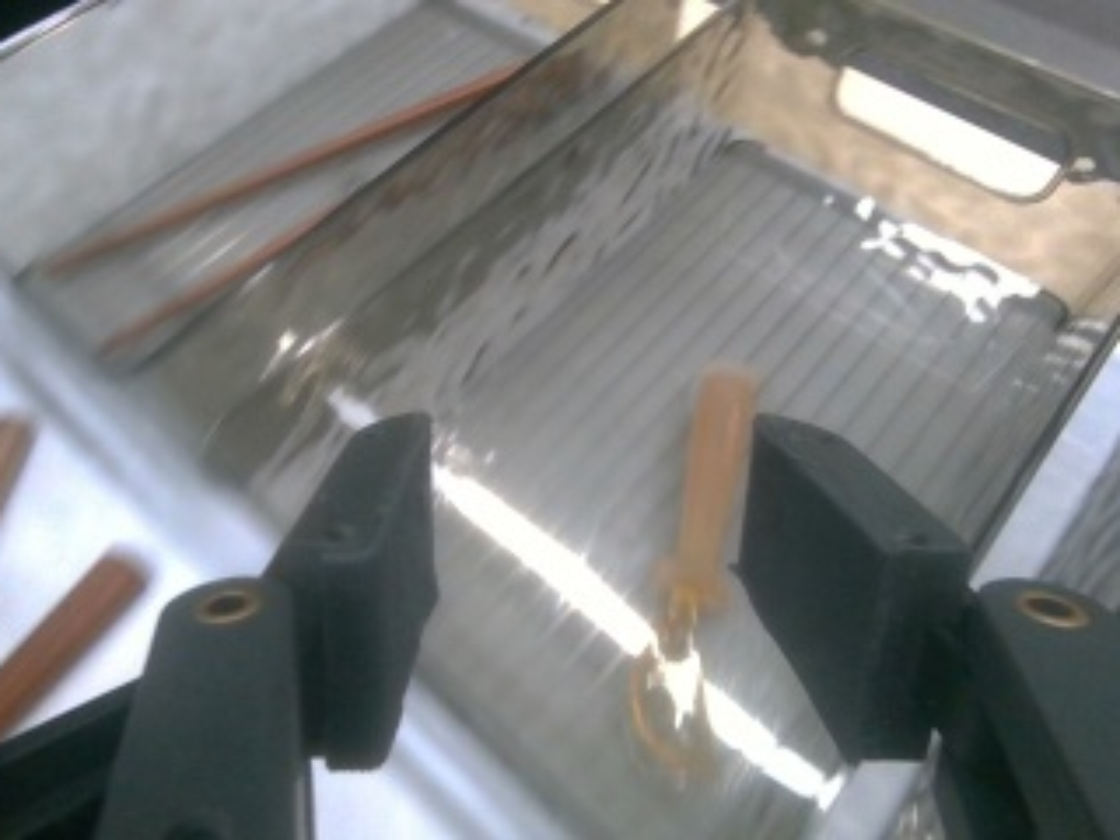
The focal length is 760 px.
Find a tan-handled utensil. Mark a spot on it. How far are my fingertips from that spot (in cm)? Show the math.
Where the fingertips would meet: pixel (580, 464), depth ~ 11.2 cm
Tan-handled utensil: pixel (666, 698), depth ~ 22.1 cm
Ahead = object depth - fingertip depth = 22.1 - 11.2 = 10.9 cm
Right of the fingertips ~ 3.4 cm
Down from the fingertips ~ 7.4 cm
Straight-line distance = sqrt(ahead**2 + right**2 + down**2) = sqrt(10.9**2 + 3.4**2 + 7.4**2) = 13.6 cm
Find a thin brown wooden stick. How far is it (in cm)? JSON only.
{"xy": [383, 127], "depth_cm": 33.8}
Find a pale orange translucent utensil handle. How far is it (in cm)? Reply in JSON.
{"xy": [694, 582], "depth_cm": 23.6}
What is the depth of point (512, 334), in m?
0.28
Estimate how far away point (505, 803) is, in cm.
20.9
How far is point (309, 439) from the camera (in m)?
0.22
